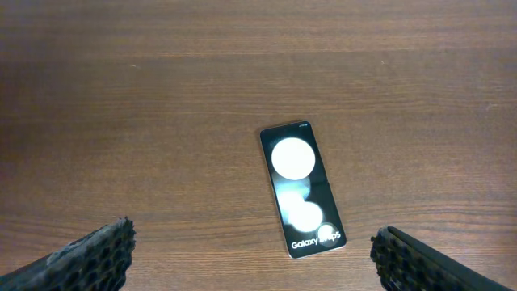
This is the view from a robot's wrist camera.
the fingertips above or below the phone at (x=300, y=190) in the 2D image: below
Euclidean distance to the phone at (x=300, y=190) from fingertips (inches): 9.4
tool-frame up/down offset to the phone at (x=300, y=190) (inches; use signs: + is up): -4.8
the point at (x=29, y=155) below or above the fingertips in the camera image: above
